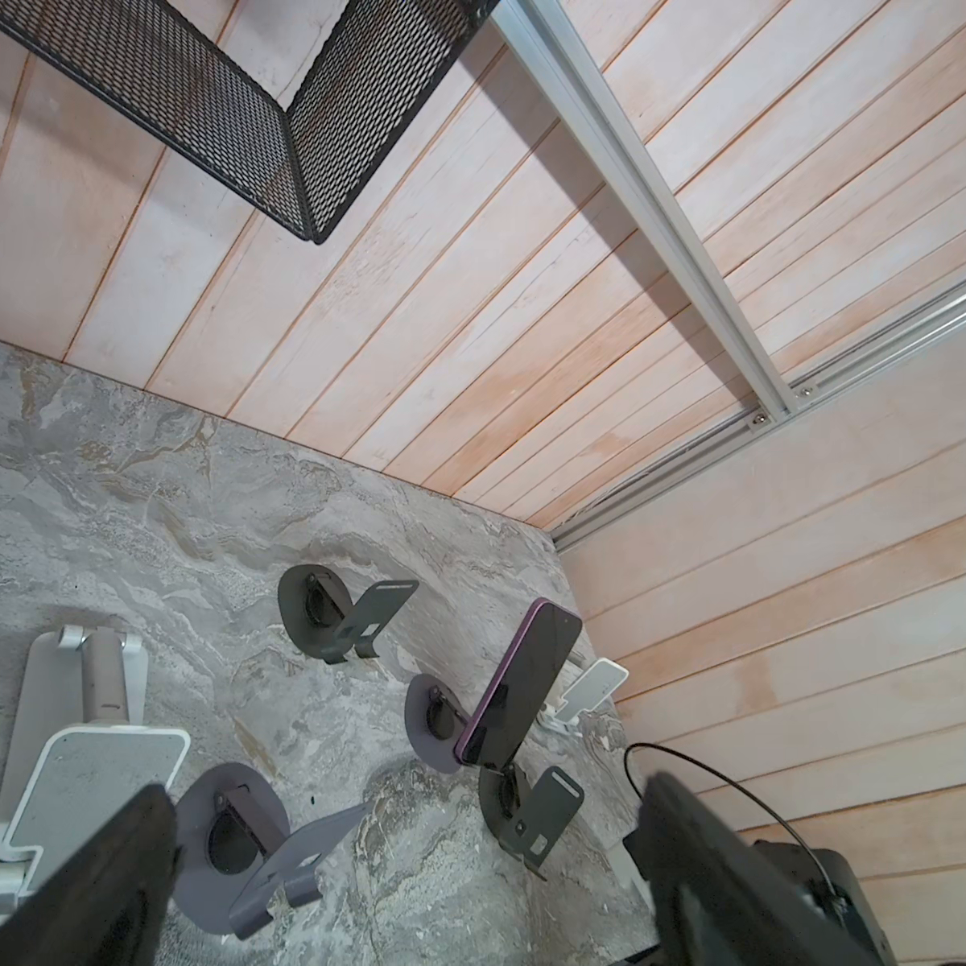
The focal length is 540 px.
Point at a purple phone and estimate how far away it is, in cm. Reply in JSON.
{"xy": [522, 682], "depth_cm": 46.4}
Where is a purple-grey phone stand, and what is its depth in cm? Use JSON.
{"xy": [226, 810], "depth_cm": 34.1}
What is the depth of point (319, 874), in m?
0.37
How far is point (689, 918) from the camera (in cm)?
8.0
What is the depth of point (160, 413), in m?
0.47
